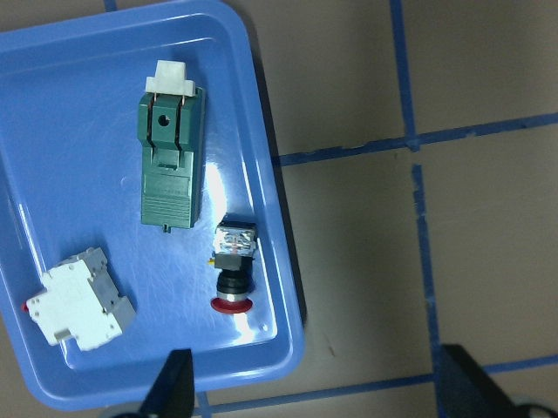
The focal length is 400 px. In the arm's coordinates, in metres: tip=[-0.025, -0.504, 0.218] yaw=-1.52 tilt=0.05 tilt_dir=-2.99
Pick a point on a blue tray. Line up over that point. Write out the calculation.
Blue tray: at (72, 76)
Spot straight below the gripper: (294, 232)
Gap right in the image ≈ -0.188 m
Gap up in the image ≈ 0.145 m
Image right, in the arm's axes = (cos(yaw), sin(yaw)) = (cos(-1.52), sin(-1.52)) = (0.051, -0.999)
Image up, in the arm's axes = (-sin(yaw), cos(yaw)) = (0.999, 0.051)
Move = gap right * image right + gap up * image up = -0.188 * (0.051, -0.999) + 0.145 * (0.999, 0.051) = (0.135, 0.195) m
Target = tip + move = (-0.025, -0.504) + (0.135, 0.195) = (0.110, -0.309) m
Length of the move = sqrt(0.135^2 + 0.195^2) = 0.237 m
Lined up before moving (within 0.02 m)? 0.237 >= 0.02, so no
